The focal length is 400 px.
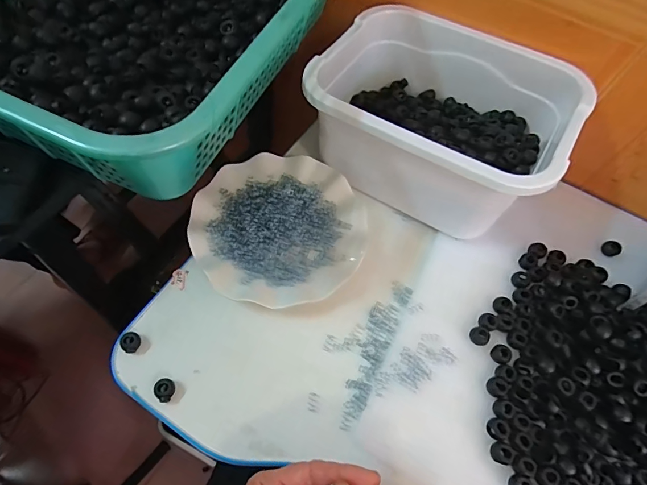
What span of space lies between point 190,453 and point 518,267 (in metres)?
0.835

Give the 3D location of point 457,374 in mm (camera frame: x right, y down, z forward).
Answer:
(123, 123, 375)

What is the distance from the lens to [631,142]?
46.7cm

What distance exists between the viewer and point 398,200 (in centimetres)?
44.9

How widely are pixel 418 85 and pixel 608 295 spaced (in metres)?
0.314

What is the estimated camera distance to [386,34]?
1.531 feet

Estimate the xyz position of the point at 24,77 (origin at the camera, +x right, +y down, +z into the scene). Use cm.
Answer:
(-23.6, -13.1, 30.3)

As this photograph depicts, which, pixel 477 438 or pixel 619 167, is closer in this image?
pixel 477 438

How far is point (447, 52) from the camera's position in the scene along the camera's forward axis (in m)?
0.470

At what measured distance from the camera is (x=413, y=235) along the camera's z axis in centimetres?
45.6

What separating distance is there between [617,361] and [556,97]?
265mm

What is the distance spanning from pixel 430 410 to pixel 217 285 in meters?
0.226

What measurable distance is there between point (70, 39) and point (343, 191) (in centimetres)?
29.3

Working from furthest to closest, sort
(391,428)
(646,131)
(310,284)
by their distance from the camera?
(646,131) > (310,284) > (391,428)

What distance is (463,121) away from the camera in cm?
45.6

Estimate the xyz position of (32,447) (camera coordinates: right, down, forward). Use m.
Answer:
(-0.673, 0.475, 0.855)

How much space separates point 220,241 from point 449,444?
0.283m

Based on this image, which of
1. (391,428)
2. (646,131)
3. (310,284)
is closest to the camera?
(391,428)

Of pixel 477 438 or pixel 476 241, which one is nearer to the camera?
pixel 477 438

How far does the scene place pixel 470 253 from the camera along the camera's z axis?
17.68 inches

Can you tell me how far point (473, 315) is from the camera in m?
0.407

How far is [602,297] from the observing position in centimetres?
41.2

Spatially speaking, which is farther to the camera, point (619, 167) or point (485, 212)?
point (619, 167)
